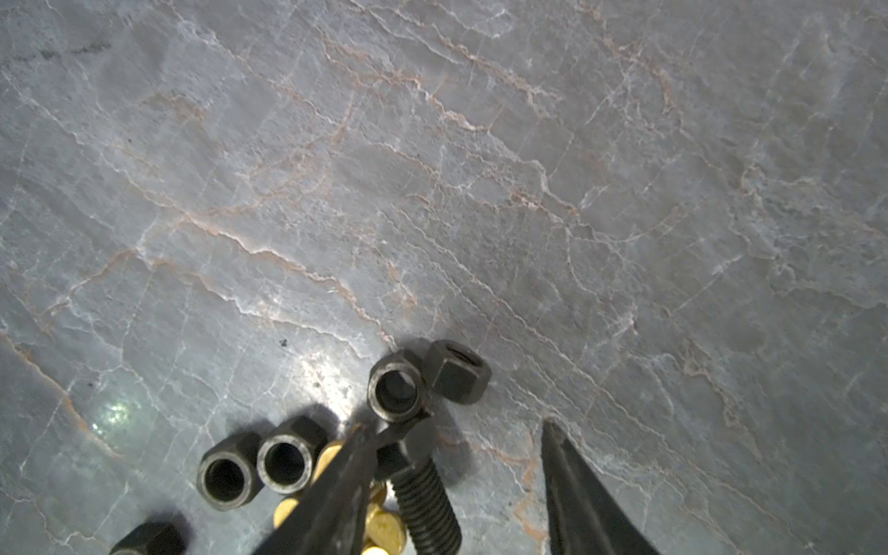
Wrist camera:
Before grasping, in my camera's picture, do I need to go up or down to point straight at the black screw at column 428, row 500? Answer: down
Looking at the image, does the black screw at column 428, row 500 sit to the right of the end effector? Answer yes or no. Answer: no
